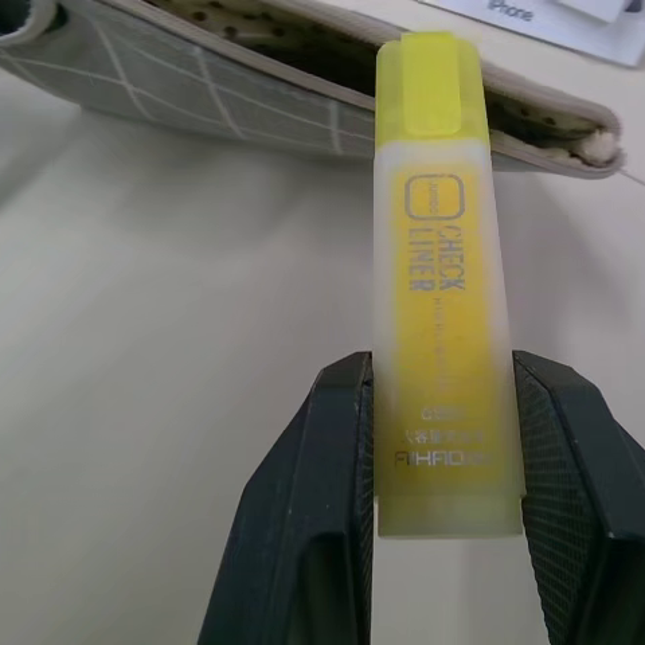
Q: Before I do anything, I need to know how wide the stubby translucent yellow highlighter is.
A: ~0.023 m
